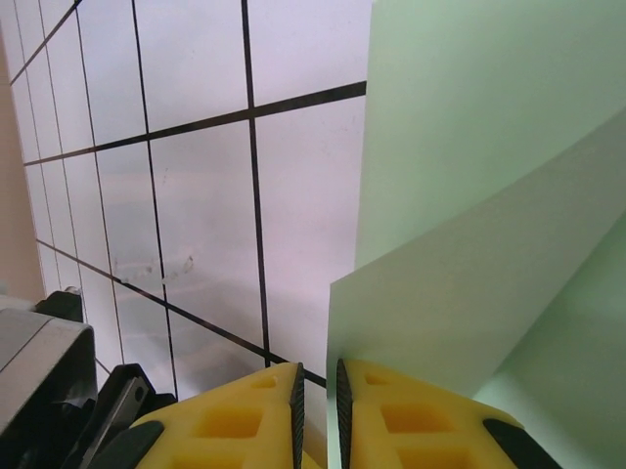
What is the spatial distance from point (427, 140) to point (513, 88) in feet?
0.065

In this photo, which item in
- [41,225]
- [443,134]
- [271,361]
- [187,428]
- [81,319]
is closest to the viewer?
[187,428]

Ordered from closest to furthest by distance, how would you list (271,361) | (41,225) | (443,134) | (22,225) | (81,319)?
1. (443,134)
2. (81,319)
3. (271,361)
4. (41,225)
5. (22,225)

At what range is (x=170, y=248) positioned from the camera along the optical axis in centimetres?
21.9

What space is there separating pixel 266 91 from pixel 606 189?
0.110 meters

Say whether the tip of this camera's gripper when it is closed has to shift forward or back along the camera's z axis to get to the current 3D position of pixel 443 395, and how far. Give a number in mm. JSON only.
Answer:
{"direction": "back", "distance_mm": 22}

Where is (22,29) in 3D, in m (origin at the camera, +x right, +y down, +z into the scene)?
(-0.299, -0.216, 0.395)

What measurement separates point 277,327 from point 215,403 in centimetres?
8.8

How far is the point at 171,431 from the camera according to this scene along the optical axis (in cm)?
6.1

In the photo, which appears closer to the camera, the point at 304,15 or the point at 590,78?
the point at 590,78

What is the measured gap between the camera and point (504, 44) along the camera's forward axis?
3.03 inches

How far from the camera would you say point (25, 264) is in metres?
0.550

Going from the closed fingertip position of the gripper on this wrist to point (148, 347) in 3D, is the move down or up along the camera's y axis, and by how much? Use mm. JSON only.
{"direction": "down", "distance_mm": 42}

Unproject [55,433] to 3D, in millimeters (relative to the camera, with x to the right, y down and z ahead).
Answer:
(-79, 60, 117)

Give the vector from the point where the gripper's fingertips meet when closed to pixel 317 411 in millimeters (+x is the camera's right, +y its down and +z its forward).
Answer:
(0, 32, 55)

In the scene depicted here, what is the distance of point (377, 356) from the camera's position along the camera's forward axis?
10.0 cm

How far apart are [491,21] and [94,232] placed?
0.331 metres

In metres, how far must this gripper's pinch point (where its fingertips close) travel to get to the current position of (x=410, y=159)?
0.058

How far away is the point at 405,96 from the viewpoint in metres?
0.095

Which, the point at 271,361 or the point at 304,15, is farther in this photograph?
the point at 271,361

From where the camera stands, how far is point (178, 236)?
21.0 cm

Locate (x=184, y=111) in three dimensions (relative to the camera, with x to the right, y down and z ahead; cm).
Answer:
(-6.2, -6.1, 18.6)

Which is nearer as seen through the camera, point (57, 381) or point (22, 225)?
point (57, 381)

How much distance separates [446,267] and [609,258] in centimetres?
2.9

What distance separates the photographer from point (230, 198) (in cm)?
16.8

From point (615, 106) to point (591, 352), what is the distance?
0.045 metres

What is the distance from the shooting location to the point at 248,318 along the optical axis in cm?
17.2
